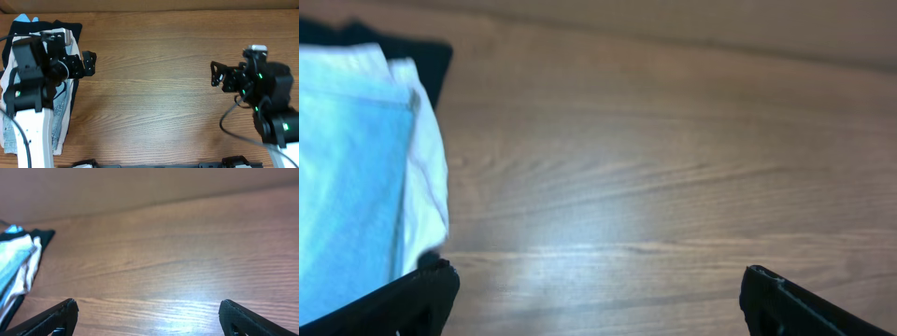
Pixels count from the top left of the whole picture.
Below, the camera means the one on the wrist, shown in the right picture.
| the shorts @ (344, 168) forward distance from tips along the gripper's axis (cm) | 20 |
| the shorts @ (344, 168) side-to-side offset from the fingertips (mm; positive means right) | -256 |
